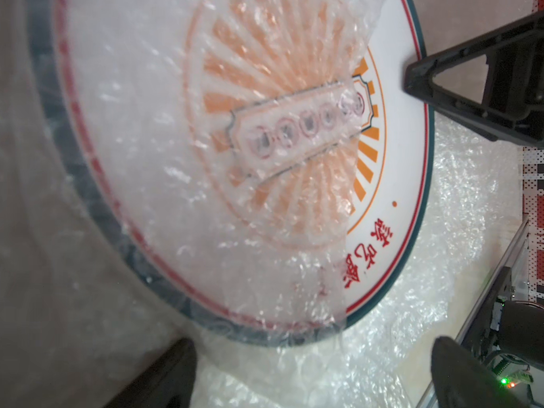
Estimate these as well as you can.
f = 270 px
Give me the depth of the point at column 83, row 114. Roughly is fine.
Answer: 8 centimetres.
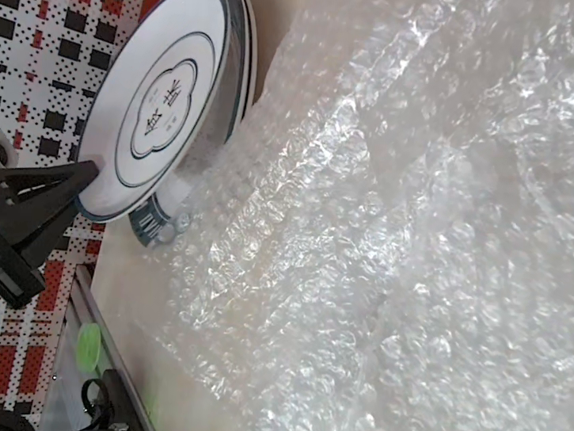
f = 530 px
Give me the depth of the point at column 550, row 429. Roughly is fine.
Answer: 17 centimetres.
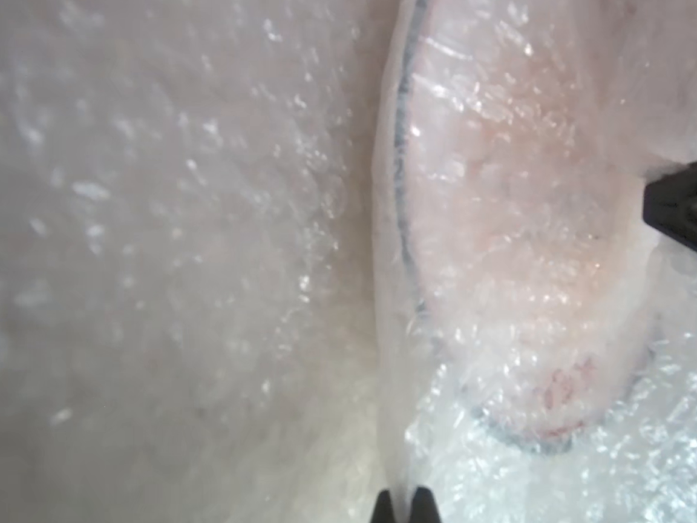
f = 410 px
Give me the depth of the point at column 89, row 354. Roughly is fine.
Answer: 9 centimetres.
